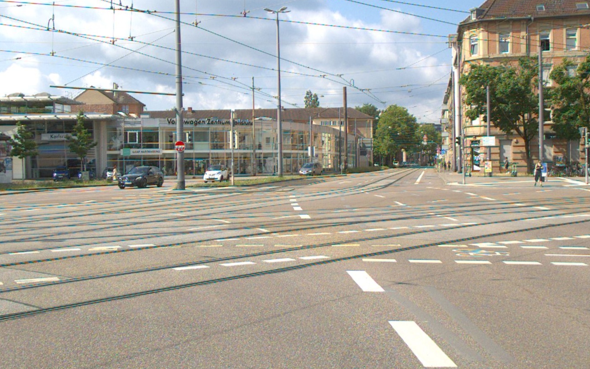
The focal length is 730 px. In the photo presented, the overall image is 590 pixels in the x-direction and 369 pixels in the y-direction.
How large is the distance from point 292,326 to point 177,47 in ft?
121

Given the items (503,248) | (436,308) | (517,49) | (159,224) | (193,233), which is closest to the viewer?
(436,308)

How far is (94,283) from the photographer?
894cm

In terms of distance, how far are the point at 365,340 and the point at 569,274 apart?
4.69m

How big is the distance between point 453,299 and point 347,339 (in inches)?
82.9

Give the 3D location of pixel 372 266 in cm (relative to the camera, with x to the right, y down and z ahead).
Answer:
(110, 110, 1049)

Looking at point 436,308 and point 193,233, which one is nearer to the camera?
point 436,308

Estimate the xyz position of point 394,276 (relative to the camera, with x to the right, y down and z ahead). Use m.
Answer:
(1.26, 1.12, 9.47)

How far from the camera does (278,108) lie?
210 ft

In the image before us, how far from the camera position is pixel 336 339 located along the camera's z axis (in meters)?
6.28

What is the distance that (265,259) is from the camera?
11048 mm

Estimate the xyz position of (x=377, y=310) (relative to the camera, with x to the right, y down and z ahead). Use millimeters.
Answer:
(834, 1212, 7496)

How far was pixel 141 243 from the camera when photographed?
1361 cm

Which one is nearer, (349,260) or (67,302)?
(67,302)

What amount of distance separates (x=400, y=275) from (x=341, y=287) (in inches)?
45.0

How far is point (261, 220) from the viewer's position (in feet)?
61.0

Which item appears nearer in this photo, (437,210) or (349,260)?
(349,260)

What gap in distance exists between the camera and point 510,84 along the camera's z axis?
65945 millimetres

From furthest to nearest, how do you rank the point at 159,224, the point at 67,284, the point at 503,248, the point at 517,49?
1. the point at 517,49
2. the point at 159,224
3. the point at 503,248
4. the point at 67,284

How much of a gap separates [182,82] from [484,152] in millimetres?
44805

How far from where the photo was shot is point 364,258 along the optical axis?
1118 cm

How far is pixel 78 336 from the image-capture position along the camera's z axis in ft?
20.7

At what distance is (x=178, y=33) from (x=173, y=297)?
3562cm
